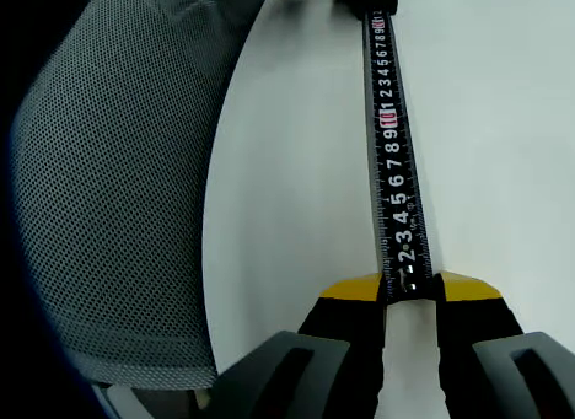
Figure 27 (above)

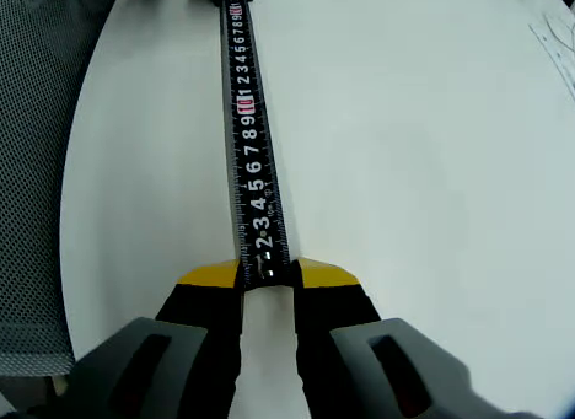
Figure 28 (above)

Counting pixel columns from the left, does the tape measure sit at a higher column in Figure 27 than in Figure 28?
yes
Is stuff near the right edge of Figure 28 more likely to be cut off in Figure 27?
yes
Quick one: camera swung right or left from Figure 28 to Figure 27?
left
